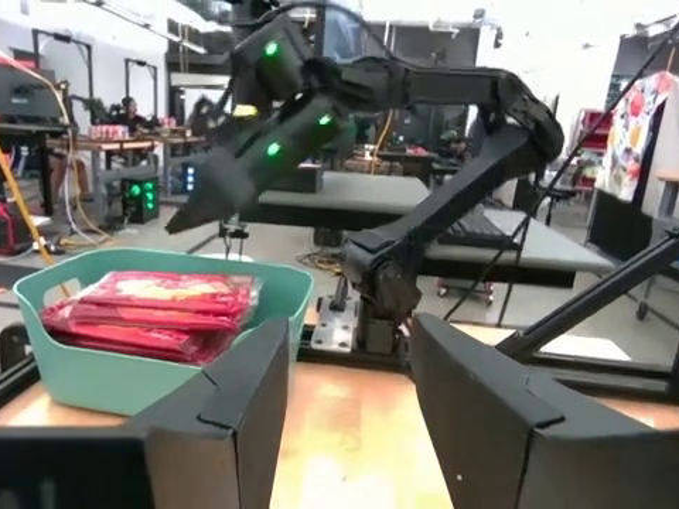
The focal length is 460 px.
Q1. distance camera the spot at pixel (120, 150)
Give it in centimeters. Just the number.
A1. 449.4

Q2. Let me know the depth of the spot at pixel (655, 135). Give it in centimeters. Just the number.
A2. 394.5

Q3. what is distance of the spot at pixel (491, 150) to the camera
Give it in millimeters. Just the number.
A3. 575

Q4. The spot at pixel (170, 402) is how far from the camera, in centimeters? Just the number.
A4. 6.3

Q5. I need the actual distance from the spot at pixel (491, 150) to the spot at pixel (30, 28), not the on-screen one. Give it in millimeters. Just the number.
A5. 5701

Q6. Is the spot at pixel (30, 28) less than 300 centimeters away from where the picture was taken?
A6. No

